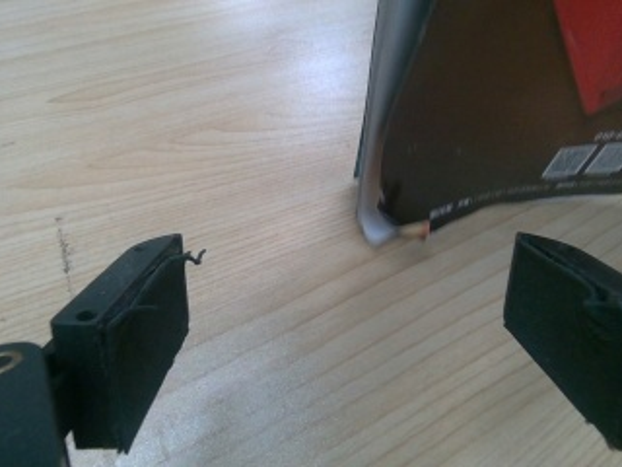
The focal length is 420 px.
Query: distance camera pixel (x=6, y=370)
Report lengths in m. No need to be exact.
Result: 0.06m
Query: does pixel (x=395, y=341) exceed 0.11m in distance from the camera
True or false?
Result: true
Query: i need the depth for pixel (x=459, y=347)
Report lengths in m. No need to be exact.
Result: 0.16m
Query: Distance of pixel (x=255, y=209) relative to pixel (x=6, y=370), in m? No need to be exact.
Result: 0.13m
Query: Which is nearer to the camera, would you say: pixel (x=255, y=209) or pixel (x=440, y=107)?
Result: pixel (x=440, y=107)
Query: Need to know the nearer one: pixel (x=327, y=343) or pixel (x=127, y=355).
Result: pixel (x=127, y=355)
